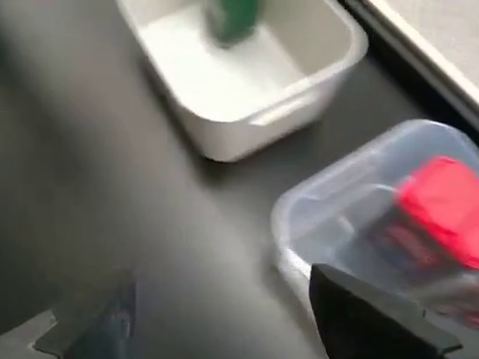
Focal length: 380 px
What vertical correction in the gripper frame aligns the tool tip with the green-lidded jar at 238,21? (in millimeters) Up: 99 mm.
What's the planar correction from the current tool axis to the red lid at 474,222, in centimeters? Right: 16 cm, down: 3 cm.
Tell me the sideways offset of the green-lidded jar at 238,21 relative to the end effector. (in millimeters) Right: 31 mm.
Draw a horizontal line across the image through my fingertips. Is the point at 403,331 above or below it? Below.
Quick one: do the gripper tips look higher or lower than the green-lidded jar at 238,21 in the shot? Lower.
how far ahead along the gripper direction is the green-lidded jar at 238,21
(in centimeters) 29 cm.
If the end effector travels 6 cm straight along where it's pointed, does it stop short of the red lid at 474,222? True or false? True.
